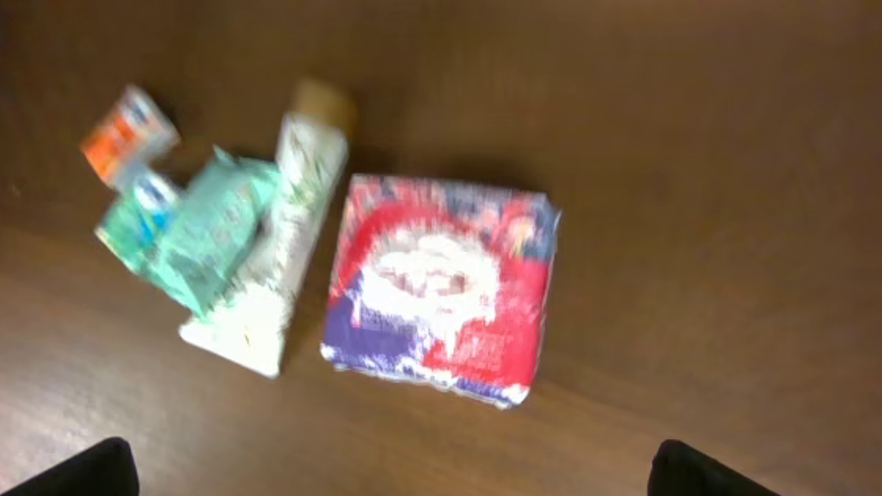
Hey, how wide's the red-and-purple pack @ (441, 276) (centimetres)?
13.0 centimetres
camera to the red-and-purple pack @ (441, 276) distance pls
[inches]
12.0 inches
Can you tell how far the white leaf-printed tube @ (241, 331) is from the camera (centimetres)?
37.0 centimetres
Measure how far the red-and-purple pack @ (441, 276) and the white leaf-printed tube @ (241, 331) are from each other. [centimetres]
15.7 centimetres
